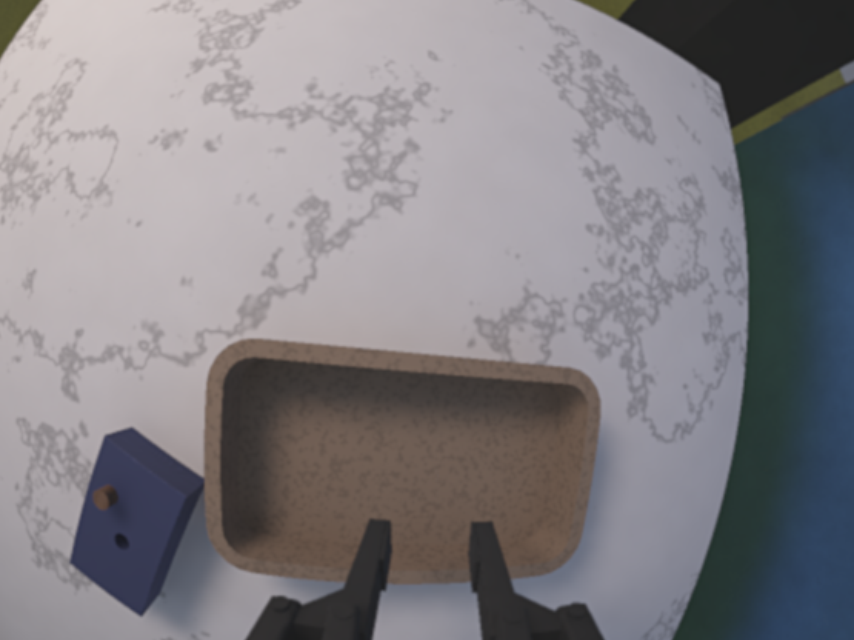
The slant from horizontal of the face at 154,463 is 89 deg.
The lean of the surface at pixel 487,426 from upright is 90 deg.
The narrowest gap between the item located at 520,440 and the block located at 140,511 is 12 millimetres.
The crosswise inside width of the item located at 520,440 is 90 millimetres.
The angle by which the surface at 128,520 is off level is 0 deg.
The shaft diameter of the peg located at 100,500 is 10 millimetres.
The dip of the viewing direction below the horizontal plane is 78 deg.
